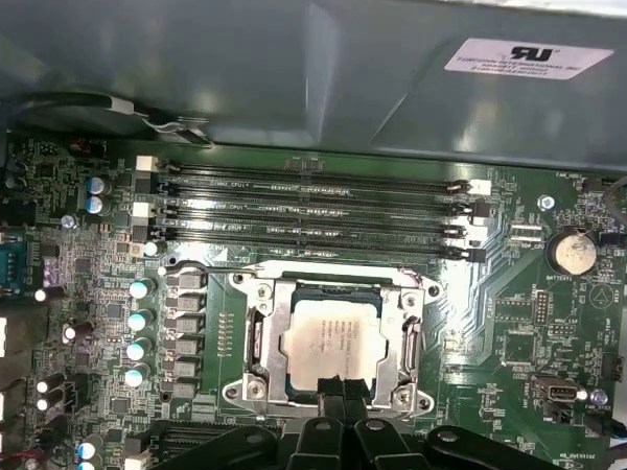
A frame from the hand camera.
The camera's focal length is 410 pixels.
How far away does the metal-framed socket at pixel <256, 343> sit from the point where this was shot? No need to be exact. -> About 20 cm.
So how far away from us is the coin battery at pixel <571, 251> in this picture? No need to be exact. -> About 20 cm.
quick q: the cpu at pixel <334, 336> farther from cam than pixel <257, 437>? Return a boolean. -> True
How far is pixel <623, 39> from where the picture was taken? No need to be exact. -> About 8 cm.
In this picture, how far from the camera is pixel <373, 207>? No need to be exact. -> About 20 cm.
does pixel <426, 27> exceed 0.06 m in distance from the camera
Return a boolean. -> True
